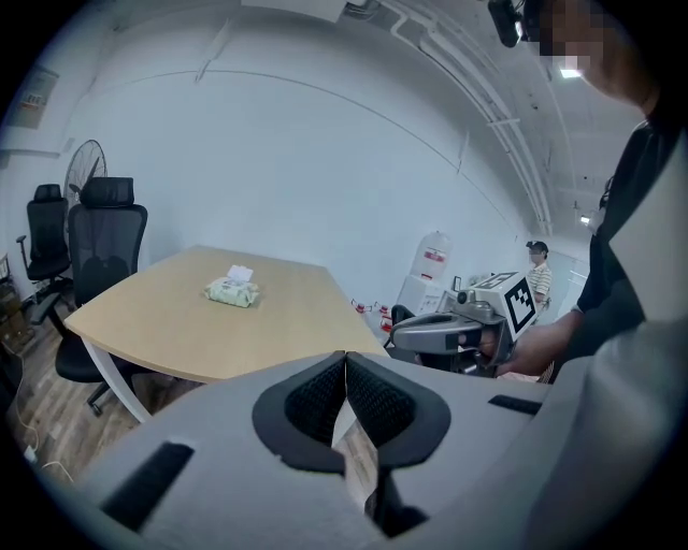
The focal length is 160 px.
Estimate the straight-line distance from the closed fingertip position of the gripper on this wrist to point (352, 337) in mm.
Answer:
464

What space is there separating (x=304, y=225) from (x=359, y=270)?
61.9 centimetres

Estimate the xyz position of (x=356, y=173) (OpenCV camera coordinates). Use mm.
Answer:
(95, -790, 1181)

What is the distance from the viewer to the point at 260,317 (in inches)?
19.60

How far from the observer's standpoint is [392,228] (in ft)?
4.700

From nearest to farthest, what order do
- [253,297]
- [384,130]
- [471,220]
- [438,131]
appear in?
[253,297], [384,130], [438,131], [471,220]

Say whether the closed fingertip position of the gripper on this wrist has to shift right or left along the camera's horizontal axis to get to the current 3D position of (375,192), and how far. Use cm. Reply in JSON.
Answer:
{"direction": "right", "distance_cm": 25.6}

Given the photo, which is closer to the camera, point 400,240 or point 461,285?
point 400,240

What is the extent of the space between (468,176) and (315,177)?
5.991 ft

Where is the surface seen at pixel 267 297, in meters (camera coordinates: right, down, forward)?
(-0.320, 0.104, 0.631)

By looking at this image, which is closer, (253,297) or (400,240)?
(253,297)

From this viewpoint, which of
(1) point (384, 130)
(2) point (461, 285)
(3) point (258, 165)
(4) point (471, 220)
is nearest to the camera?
(3) point (258, 165)

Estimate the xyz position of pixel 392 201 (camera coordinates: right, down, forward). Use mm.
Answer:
(432, -633, 1352)

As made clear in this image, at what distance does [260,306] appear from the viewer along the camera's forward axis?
21.75 inches

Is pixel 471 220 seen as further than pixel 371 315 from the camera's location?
Yes

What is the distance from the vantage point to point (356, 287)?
1.509 meters

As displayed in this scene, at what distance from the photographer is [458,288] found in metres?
1.980

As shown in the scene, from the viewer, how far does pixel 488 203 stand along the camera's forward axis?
1.762 meters

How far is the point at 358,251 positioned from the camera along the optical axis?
1403mm

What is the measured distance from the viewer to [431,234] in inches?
57.87

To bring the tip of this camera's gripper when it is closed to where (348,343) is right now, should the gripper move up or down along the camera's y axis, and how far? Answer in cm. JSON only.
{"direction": "down", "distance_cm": 18.1}

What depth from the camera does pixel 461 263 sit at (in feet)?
6.235

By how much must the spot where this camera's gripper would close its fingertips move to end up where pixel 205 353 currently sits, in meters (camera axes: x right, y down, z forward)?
(-0.337, 0.142, 0.181)

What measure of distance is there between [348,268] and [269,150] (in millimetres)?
1118

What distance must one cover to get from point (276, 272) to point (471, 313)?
0.938 metres

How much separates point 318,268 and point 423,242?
3.540 ft

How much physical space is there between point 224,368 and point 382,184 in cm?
150.6
